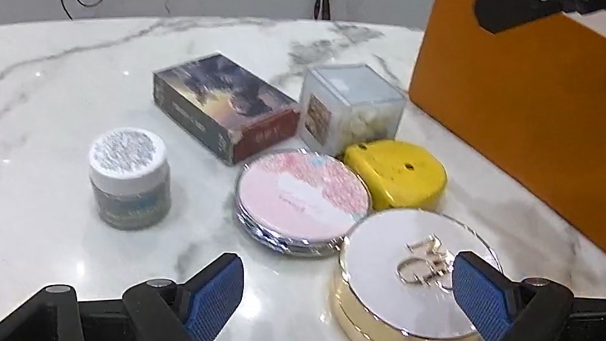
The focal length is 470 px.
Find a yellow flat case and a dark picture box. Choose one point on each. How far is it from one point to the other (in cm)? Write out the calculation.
Yellow flat case: at (399, 172), depth ≈ 25.4 cm
Dark picture box: at (224, 104), depth ≈ 27.1 cm
Difference across the image ≈ 10.9 cm
Depth difference = 27.1 - 25.4 = 1.7 cm
Distance = sqrt(difference across the image^2 + depth difference^2) = sqrt(10.9^2 + 1.7^2) = 11.0 cm
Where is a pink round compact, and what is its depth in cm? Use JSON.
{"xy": [301, 200], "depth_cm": 23.1}
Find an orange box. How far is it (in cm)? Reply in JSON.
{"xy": [594, 133], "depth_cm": 24.8}
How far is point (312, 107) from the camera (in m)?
0.279
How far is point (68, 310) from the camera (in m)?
0.079
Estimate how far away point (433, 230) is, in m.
0.210
